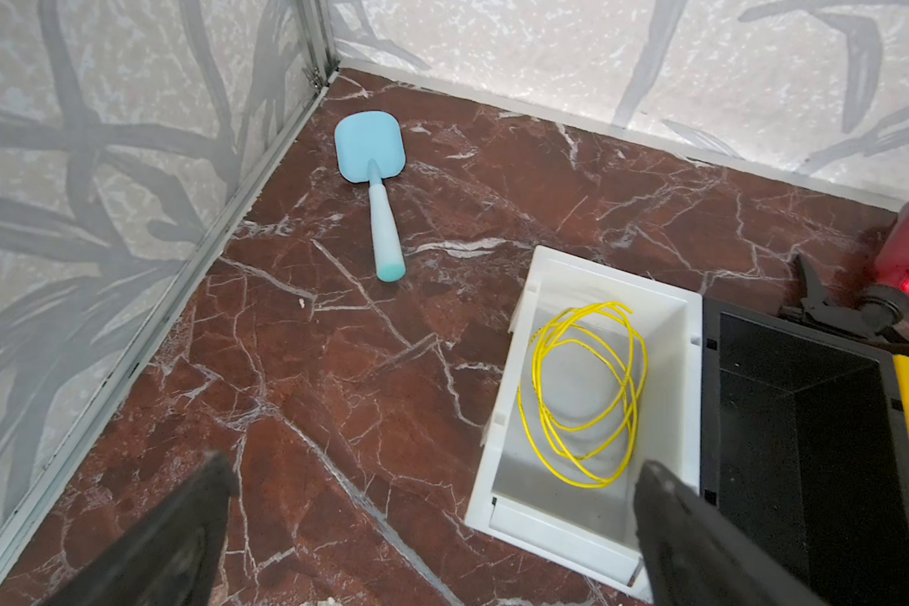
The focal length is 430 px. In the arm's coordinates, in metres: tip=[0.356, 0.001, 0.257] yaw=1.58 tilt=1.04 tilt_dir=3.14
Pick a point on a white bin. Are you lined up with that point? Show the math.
White bin: at (573, 525)
Where the gripper would land if it went straight down: (415, 524)
Offset right in the image ≈ 0.101 m
Offset up in the image ≈ -0.002 m
Image right, in the arm's axes = (cos(yaw), sin(yaw)) = (cos(1.58), sin(1.58)) = (-0.009, 1.000)
Image up, in the arm's axes = (-sin(yaw), cos(yaw)) = (-1.000, -0.009)
Move = offset right · image right + offset up · image up = 0.101 · (-0.009, 1.000) + (-0.002) · (-1.000, -0.009) = (0.001, 0.101) m
Target = tip + move = (0.356, 0.001) + (0.001, 0.101) = (0.357, 0.102) m
Distance to move = √(0.001² + 0.101²) = 0.101 m
Lined up (within 0.02 m)? 0.101 ≥ 0.02, so no
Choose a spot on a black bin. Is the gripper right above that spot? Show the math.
Black bin: at (810, 482)
Where the gripper would land if it went straight down: (415, 524)
Offset right in the image ≈ 0.285 m
Offset up in the image ≈ 0.021 m
Image right, in the arm's axes = (cos(yaw), sin(yaw)) = (cos(1.58), sin(1.58)) = (-0.009, 1.000)
Image up, in the arm's axes = (-sin(yaw), cos(yaw)) = (-1.000, -0.009)
Move = offset right · image right + offset up · image up = 0.285 · (-0.009, 1.000) + 0.021 · (-1.000, -0.009) = (-0.024, 0.285) m
Target = tip + move = (0.356, 0.001) + (-0.024, 0.285) = (0.332, 0.286) m
Distance to move = √((-0.024)² + 0.285²) = 0.286 m
Lined up (within 0.02 m)? 0.286 ≥ 0.02, so no
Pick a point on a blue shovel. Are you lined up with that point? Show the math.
Blue shovel: at (370, 152)
Where the gripper would land if it went straight down: (415, 524)
Offset right in the image ≈ -0.052 m
Offset up in the image ≈ 0.313 m
Image right, in the arm's axes = (cos(yaw), sin(yaw)) = (cos(1.58), sin(1.58)) = (-0.009, 1.000)
Image up, in the arm's axes = (-sin(yaw), cos(yaw)) = (-1.000, -0.009)
Move = offset right · image right + offset up · image up = -0.052 · (-0.009, 1.000) + 0.313 · (-1.000, -0.009) = (-0.313, -0.055) m
Target = tip + move = (0.356, 0.001) + (-0.313, -0.055) = (0.043, -0.054) m
Distance to move = √((-0.313)² + (-0.055)²) = 0.318 m
Lined up (within 0.02 m)? 0.318 ≥ 0.02, so no
